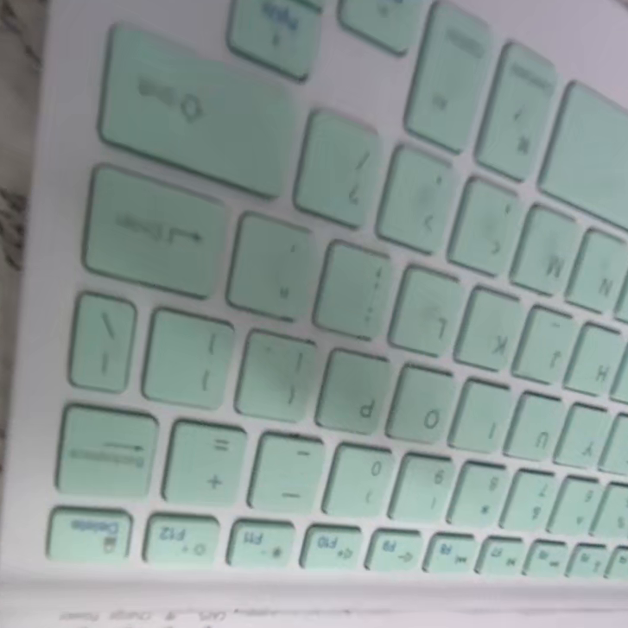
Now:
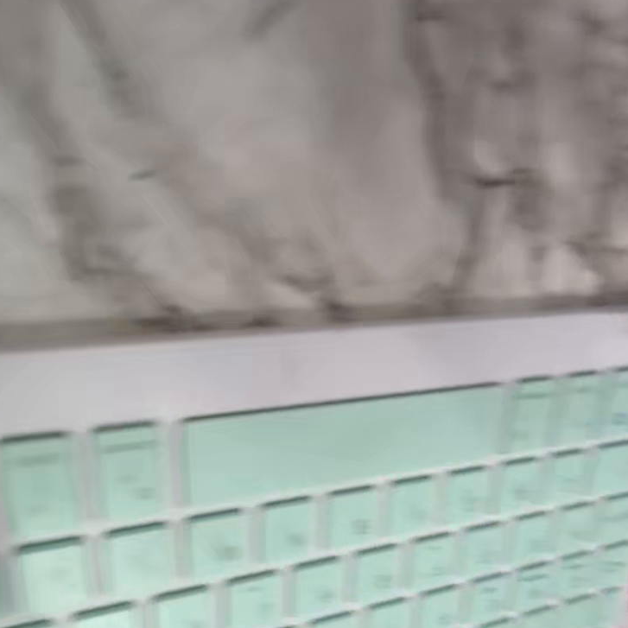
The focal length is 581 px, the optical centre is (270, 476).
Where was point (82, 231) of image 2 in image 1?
out of view
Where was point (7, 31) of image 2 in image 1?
out of view
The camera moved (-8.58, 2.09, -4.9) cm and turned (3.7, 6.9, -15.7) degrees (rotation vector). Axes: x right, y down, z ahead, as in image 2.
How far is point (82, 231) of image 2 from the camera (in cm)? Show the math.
Same point in image 1: out of view, so can't triangulate
Depth by eye ≈ 10.6 cm
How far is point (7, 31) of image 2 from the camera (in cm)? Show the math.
Same point in image 1: out of view, so can't triangulate
Depth by eye ≈ 9.1 cm
